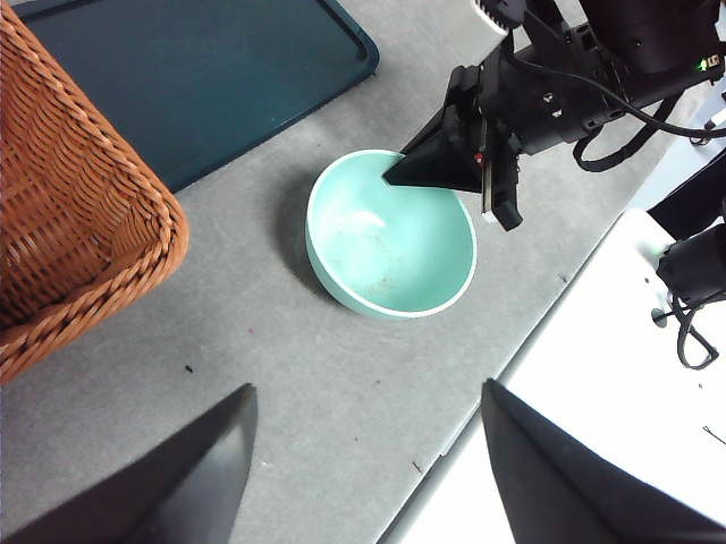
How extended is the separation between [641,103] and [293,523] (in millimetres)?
301

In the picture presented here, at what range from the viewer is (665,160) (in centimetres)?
58.8

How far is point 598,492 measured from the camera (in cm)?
7.5

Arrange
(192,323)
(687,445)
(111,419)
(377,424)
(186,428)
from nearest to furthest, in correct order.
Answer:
1. (186,428)
2. (111,419)
3. (192,323)
4. (377,424)
5. (687,445)

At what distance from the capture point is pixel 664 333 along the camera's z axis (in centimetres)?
47.3

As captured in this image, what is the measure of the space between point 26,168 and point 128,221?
3.12 inches

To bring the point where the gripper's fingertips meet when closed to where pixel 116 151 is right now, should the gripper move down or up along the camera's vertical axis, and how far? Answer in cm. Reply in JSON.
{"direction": "up", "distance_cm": 9.4}

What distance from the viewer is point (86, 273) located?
0.296 m

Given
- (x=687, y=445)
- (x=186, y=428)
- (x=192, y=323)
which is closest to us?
(x=186, y=428)

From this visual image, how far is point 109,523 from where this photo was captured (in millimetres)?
70

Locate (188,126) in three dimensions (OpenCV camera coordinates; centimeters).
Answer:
(-12.9, -10.3, 36.4)

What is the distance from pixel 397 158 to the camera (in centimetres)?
35.5

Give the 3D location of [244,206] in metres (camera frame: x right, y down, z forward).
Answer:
(-0.089, -0.046, 0.361)

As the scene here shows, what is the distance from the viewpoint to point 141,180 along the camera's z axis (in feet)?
0.896

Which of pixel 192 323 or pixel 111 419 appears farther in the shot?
pixel 192 323

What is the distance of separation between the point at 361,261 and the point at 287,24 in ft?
0.720

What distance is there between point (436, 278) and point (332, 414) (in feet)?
0.389

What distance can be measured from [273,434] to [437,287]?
14.6 centimetres

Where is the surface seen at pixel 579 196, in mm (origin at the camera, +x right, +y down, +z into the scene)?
(203, -74, 506)

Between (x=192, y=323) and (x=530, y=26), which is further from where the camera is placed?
(x=192, y=323)

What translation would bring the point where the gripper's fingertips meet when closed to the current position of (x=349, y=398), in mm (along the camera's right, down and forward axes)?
(-15, 53, 216)

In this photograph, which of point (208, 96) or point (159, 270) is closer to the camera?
point (159, 270)

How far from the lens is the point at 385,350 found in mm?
363

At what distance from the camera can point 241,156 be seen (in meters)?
0.375

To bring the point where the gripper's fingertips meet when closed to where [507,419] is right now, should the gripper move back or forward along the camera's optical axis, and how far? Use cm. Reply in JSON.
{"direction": "back", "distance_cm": 2.3}

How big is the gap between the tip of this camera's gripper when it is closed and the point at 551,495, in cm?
4.9

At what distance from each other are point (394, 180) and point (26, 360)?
0.787ft
